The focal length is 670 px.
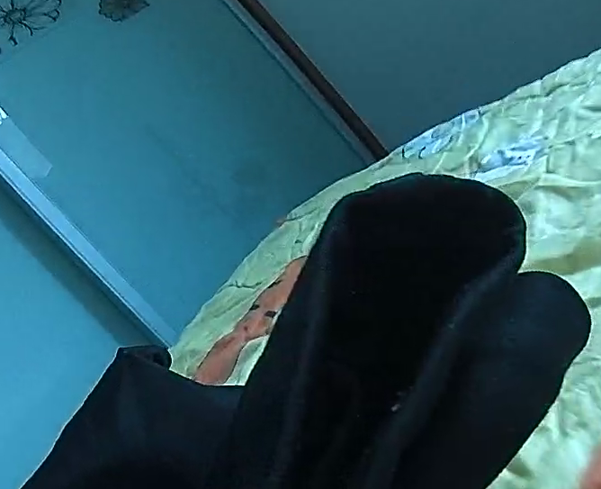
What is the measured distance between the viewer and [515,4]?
1312 mm

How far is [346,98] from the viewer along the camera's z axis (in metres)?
1.673

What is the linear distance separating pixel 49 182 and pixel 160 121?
0.290m

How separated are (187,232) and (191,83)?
0.357 metres

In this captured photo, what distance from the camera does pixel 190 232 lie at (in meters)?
1.303

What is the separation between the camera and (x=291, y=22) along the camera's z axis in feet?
5.295

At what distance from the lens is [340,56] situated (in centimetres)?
160.7

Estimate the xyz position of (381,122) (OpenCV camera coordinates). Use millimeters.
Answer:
(199, -310, 1674)

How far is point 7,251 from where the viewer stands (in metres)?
1.082

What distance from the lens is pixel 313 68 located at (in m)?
1.648

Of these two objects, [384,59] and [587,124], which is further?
[384,59]

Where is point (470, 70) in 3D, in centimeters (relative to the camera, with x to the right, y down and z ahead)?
(37.7, -40.4, 146.4)

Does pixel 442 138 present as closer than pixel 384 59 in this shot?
Yes

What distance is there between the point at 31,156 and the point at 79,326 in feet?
1.072

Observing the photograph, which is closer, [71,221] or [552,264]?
[552,264]

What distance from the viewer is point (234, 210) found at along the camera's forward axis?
138.2cm

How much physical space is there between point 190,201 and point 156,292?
8.26 inches

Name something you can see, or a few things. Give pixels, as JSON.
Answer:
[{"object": "pants", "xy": [404, 370]}]
